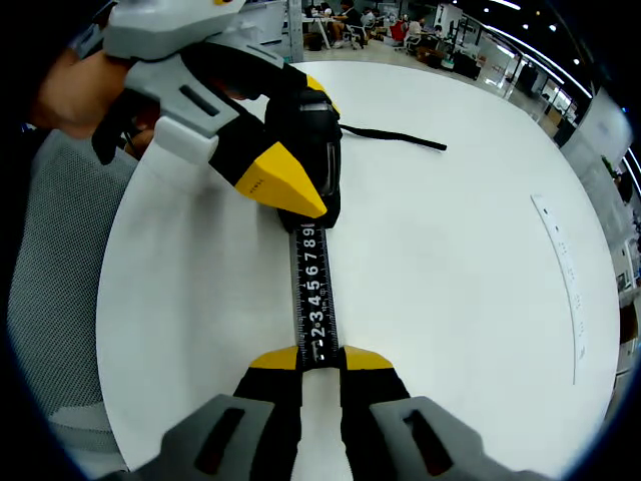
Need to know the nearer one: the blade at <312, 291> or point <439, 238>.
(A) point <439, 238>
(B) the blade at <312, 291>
B
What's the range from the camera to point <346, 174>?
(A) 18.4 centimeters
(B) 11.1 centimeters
A
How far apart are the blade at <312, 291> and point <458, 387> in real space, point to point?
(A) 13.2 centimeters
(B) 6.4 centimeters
A
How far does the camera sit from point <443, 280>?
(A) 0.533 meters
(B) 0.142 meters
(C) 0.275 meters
B
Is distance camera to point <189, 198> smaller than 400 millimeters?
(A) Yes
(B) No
A
